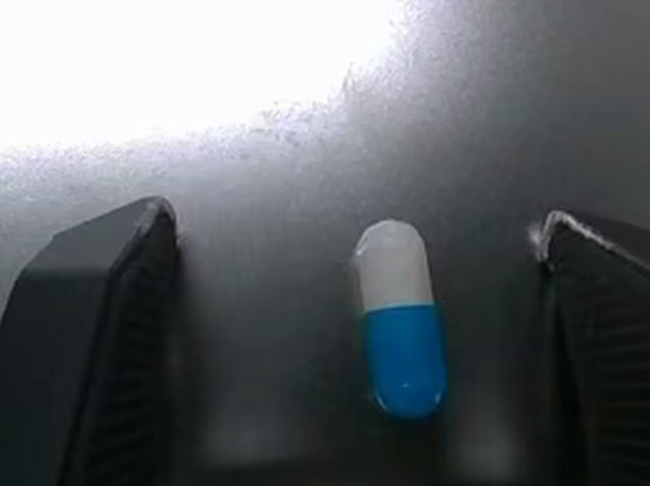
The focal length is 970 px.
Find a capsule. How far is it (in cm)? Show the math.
Pixel: (390, 254)
Edges: (386, 221), (414, 417)
Span in the image = √((414 − 386)² + (417 − 221)²) = 198 px
Actual span ≈ 2.2 cm
Depth = focal length × actual span ÷ span in the image = 970 × 2.2 ÷ 198 = 10.8 cm
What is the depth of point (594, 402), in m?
0.096
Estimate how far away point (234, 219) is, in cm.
11.0
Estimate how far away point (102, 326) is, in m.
0.077
